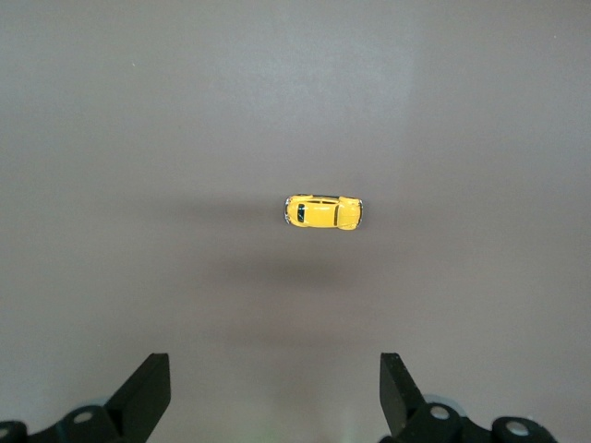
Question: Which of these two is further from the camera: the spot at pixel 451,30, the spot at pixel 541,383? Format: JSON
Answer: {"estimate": "spot at pixel 541,383"}

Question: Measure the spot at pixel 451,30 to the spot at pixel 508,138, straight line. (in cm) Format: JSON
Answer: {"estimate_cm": 16.8}

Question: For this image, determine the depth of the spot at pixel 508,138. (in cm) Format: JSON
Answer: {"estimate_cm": 50.3}

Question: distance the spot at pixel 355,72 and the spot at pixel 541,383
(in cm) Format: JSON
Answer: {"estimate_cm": 59.7}

